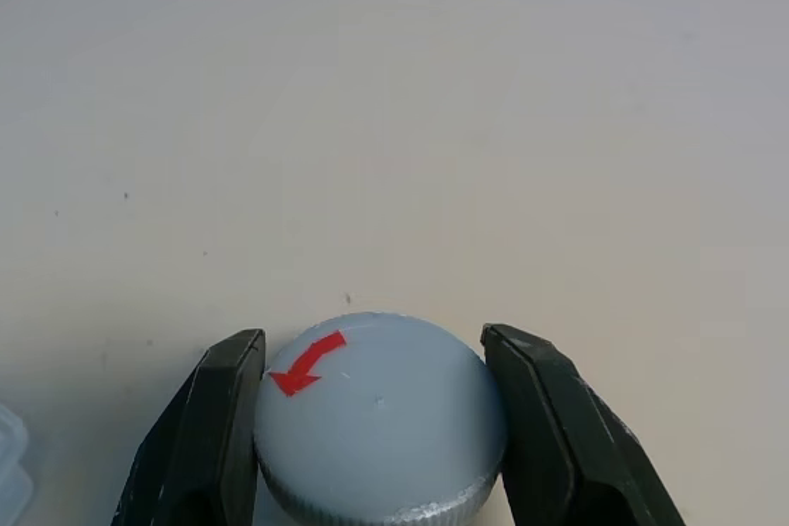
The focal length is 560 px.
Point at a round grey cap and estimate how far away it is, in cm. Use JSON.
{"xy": [381, 423], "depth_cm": 10.7}
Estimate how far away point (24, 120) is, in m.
0.217
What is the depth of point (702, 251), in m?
0.164
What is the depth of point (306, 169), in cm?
19.4
